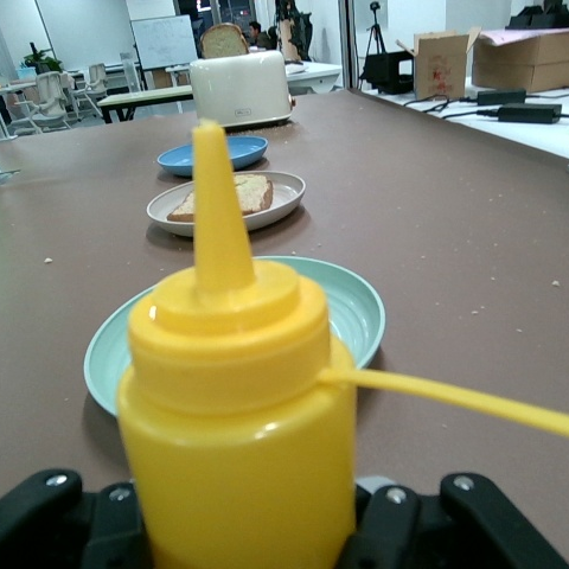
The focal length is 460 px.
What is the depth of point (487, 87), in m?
1.323
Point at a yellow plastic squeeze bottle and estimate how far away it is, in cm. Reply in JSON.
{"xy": [241, 441], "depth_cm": 7.7}
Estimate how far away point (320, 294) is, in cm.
9.0
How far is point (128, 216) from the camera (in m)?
0.627
